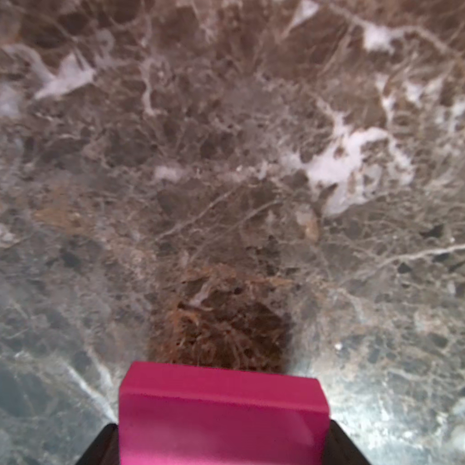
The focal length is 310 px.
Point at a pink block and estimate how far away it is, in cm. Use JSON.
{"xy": [225, 426], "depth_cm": 8.7}
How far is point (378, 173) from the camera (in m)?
0.099
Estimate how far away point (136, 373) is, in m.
0.091
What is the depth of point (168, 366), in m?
0.094
